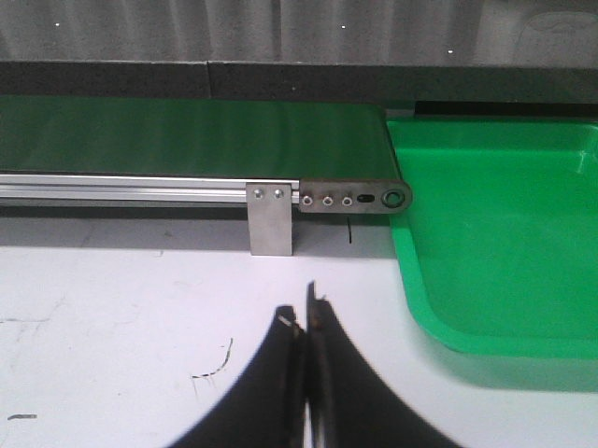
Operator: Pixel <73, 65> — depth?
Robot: about 488mm
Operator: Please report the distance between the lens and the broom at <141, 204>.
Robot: not in view
